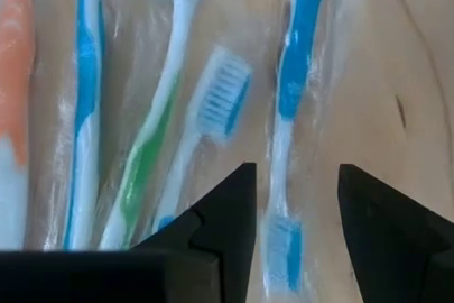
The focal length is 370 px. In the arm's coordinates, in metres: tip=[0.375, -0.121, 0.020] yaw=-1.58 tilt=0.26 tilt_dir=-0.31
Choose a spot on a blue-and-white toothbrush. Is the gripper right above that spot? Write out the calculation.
Blue-and-white toothbrush: at (297, 70)
Spot straight below the gripper: (285, 155)
Gap right in the image ≈ 0.004 m
Gap up in the image ≈ 0.032 m
Image right, in the arm's axes = (cos(yaw), sin(yaw)) = (cos(-1.58), sin(-1.58)) = (-0.009, -1.000)
Image up, in the arm's axes = (-sin(yaw), cos(yaw)) = (1.000, -0.009)
Move = gap right × image right + gap up × image up = 0.004 × (-0.009, -1.000) + 0.032 × (1.000, -0.009) = (0.032, -0.004) m
Target = tip + move = (0.375, -0.121) + (0.032, -0.004) = (0.407, -0.125) m
Length of the move = √(0.032² + (-0.004)²) = 0.032 m
Lined up (within 0.02 m)? 0.032 ≥ 0.02, so no
